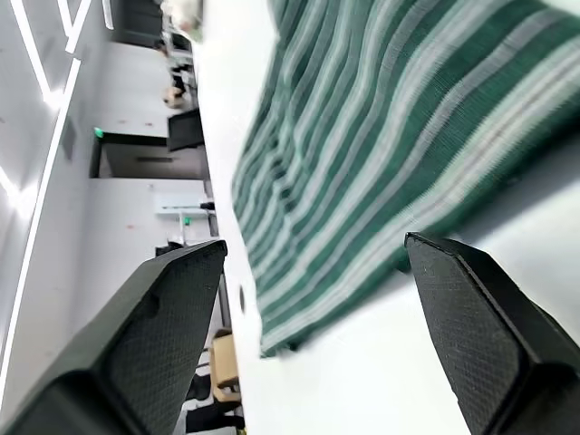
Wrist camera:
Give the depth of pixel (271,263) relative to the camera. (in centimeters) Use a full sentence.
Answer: The camera is separated from pixel (271,263) by 30.3 cm.
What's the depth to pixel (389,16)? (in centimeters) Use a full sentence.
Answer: From the viewpoint of this photo, pixel (389,16) is 12.4 cm away.
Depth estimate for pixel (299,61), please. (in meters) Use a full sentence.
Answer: Pixel (299,61) lies at roughly 0.233 m from the camera.
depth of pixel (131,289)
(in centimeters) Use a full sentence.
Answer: In camera coordinates, pixel (131,289) has a depth of 6.1 cm.
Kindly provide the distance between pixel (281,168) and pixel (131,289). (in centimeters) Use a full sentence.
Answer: The 3D distance between pixel (281,168) and pixel (131,289) comes to 23.5 cm.
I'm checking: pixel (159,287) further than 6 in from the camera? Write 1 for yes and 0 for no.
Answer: 0
